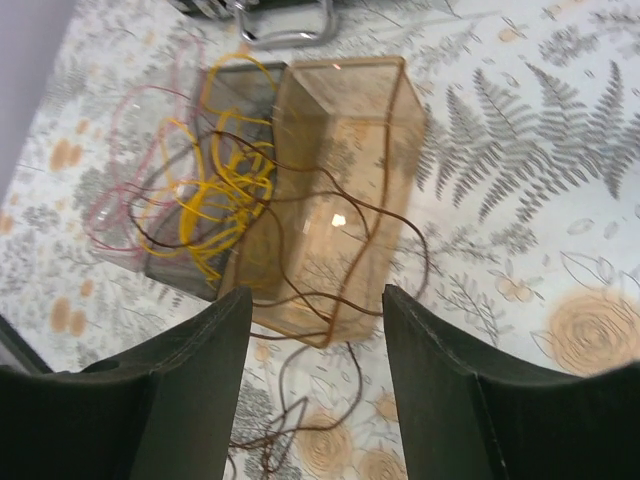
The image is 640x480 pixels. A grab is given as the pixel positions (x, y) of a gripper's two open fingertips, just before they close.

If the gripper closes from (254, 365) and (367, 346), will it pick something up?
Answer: No

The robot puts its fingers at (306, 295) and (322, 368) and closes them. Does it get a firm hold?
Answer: Yes

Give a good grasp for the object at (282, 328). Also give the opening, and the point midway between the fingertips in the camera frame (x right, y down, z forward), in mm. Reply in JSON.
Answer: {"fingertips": [[321, 302], [336, 371]], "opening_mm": 40, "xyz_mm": [5, 53, 228]}

